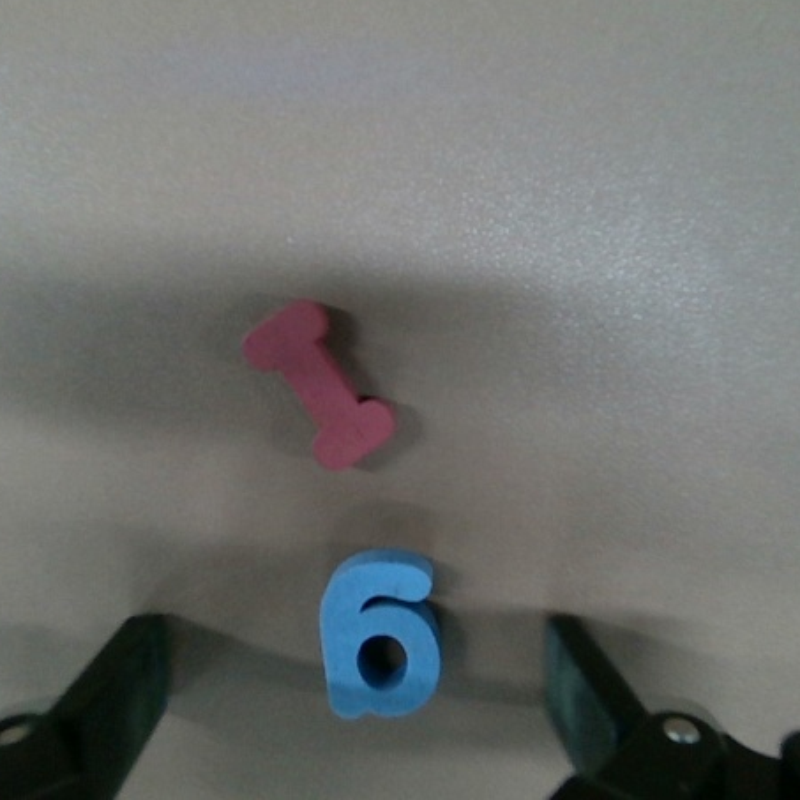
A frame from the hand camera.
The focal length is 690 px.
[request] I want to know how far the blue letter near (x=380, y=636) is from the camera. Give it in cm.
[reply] 14.2 cm
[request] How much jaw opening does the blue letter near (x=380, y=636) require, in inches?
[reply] 0.9 in
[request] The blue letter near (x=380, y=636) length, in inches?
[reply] 1.3 in
